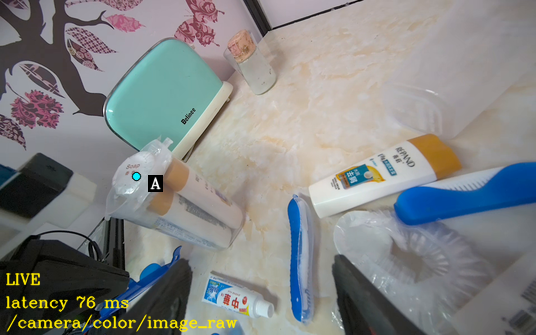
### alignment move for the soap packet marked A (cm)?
left by 11.4 centimeters, then up by 0.0 centimeters

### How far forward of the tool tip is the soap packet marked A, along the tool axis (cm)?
around 8.2 centimeters

